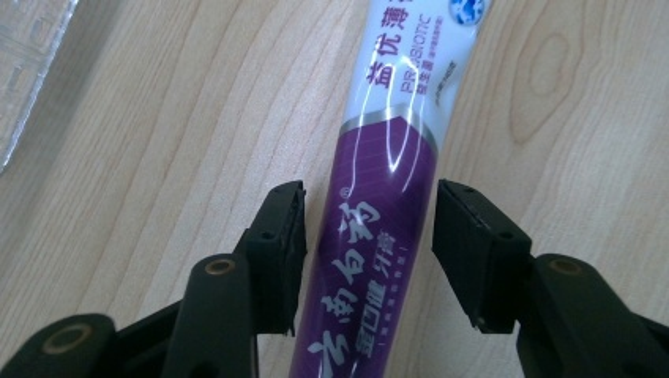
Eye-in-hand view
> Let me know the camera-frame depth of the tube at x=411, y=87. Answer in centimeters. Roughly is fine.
Roughly 10 cm.
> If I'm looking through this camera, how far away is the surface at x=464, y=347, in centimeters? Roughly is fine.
Roughly 13 cm.
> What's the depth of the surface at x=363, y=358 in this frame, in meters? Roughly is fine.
Roughly 0.09 m.
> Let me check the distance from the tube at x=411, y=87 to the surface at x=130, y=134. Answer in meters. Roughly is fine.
Roughly 0.10 m.
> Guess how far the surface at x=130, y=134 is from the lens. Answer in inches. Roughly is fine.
Roughly 5 in.
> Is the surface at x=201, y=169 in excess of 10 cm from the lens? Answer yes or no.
Yes.
